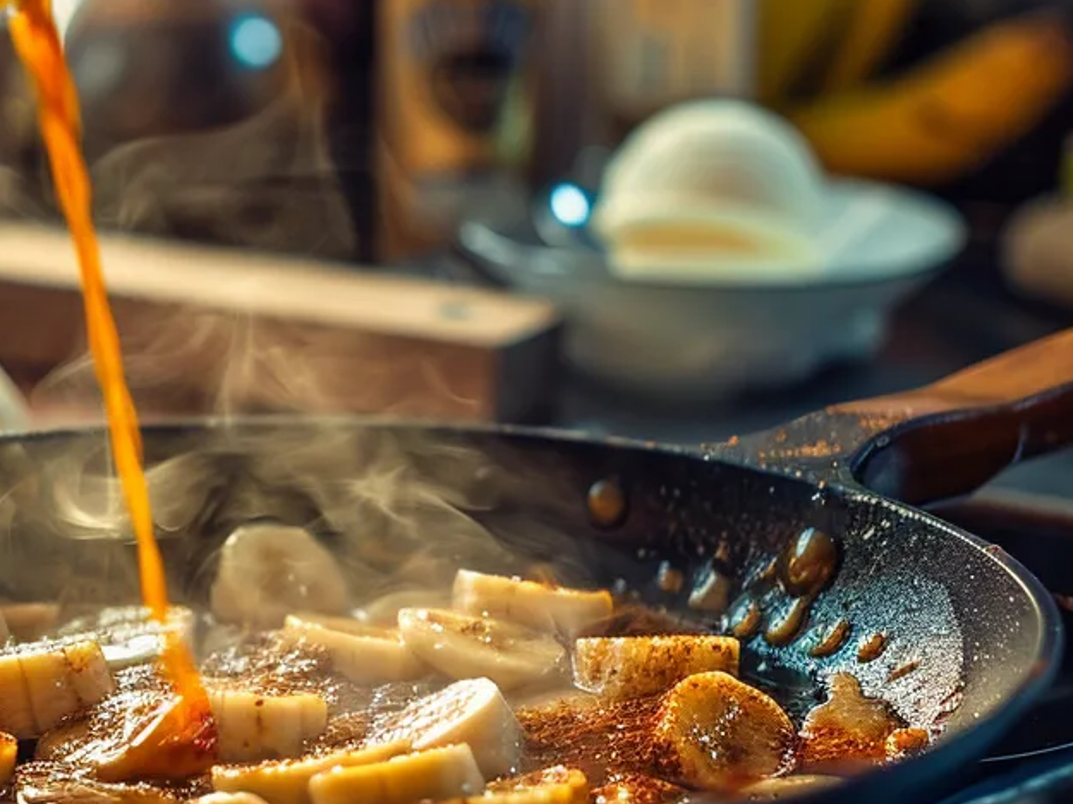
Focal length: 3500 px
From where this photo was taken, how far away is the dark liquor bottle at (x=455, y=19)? 1.136 m
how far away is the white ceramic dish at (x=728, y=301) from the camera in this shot 0.991 m
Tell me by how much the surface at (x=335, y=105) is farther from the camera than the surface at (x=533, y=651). 0.487 m
